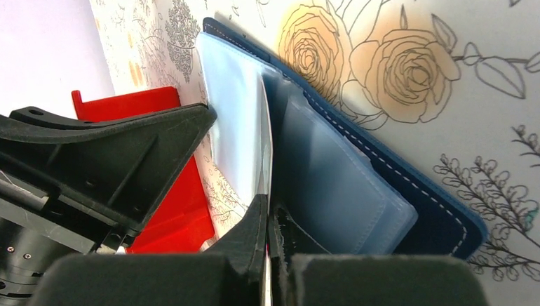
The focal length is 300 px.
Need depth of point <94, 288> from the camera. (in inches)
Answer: The distance from the camera to point <94, 288> is 1.2 in.
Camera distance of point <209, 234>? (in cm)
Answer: Relative to the camera, point <209, 234> sits at a depth of 29.8 cm.
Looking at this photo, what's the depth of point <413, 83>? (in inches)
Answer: The estimated depth of point <413, 83> from the camera is 3.3 in.
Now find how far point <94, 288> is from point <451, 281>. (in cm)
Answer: Going straight from point <451, 281> to point <94, 288> covers 3.7 cm.
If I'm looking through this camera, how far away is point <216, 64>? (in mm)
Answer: The estimated depth of point <216, 64> from the camera is 165 mm.
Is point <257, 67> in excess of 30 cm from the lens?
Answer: no
